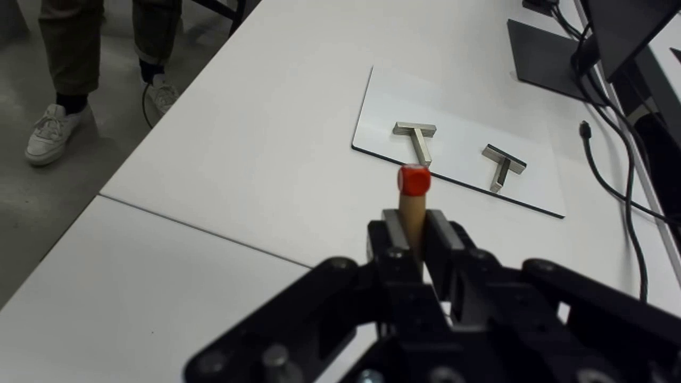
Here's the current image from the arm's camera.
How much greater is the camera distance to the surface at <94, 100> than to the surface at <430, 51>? 26.9 inches
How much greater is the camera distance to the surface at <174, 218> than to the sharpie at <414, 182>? 8.5 inches
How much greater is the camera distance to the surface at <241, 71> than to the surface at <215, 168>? 4.1 inches
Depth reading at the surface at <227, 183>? 16.2 inches
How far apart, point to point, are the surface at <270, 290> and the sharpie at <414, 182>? 9.5 inches
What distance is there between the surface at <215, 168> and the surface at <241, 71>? 6.8 inches
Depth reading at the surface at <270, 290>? 14.2 inches
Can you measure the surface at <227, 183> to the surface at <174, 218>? 2.6 inches
